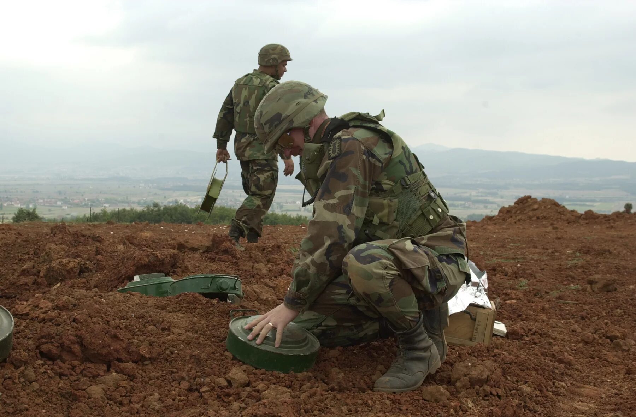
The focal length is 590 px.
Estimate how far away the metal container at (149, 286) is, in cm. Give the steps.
Opposite edges: (117, 290), (170, 290)
Physical size ≈ 34.2 cm
Size in the image = 170 - 117 = 53 px
Depth = focal length · physical size / size in the image = 590 · 34.2 / 53 = 380.7 cm
